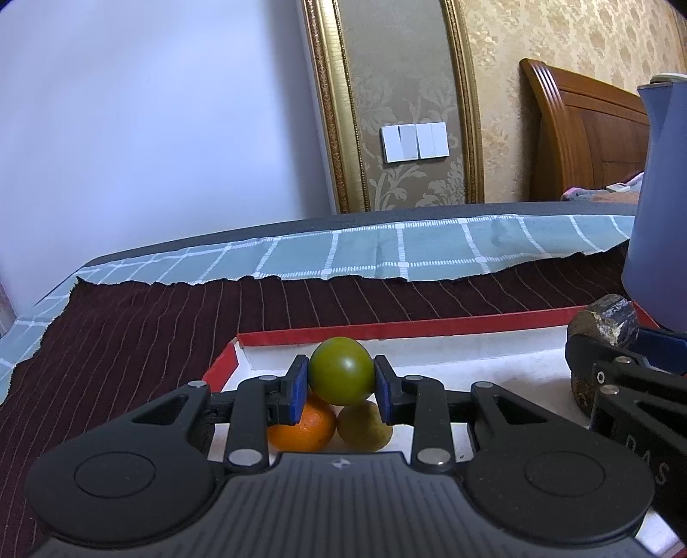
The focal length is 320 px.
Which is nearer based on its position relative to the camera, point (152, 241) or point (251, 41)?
point (251, 41)

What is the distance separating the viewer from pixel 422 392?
9.6cm

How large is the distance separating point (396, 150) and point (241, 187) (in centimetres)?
39.9

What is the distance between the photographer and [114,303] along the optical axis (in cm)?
37.8

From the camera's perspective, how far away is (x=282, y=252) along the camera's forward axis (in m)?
0.436

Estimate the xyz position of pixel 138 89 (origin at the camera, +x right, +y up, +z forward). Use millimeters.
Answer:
(-531, 517, 603)

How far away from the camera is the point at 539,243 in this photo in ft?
1.167

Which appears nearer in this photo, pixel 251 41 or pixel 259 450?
pixel 259 450

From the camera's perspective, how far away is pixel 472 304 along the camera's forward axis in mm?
268

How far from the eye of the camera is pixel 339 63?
585 mm

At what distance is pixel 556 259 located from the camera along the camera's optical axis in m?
0.297

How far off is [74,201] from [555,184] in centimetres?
142.3

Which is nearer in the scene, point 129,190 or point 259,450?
point 259,450

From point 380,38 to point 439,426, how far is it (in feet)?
2.640

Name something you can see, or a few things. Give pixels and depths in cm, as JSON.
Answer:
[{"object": "round green fruit", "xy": [341, 365], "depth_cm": 13.6}, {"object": "teal checked cloth", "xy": [387, 253], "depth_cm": 39.1}, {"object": "dark striped cloth", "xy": [150, 322], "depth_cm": 31.9}, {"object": "yellow-green fruit", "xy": [365, 427], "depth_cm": 15.5}, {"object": "wooden headboard", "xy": [588, 133], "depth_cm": 71.5}]

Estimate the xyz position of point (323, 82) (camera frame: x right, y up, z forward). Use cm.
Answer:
(-3.9, 44.4, 60.4)

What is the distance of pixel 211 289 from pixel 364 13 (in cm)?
70.0

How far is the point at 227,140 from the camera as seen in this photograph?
71.8 centimetres
